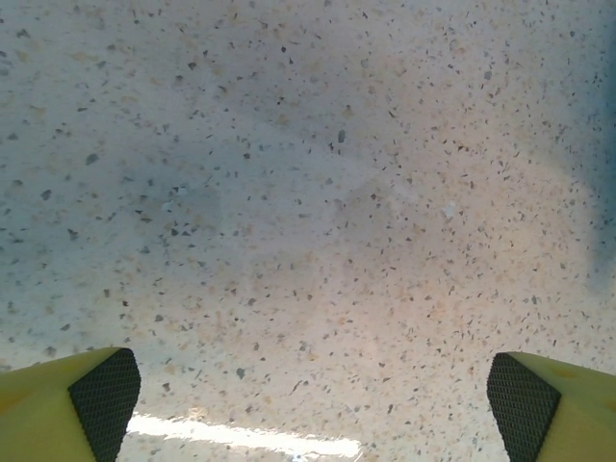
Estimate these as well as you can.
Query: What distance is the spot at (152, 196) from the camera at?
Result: Approximately 13.6 cm.
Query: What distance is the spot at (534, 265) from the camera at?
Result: Approximately 19.6 cm.
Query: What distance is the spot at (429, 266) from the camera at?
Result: Approximately 17.5 cm.
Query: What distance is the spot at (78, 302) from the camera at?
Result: Approximately 13.0 cm.
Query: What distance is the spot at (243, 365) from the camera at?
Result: Approximately 14.9 cm.
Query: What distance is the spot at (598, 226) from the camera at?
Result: Approximately 21.1 cm.
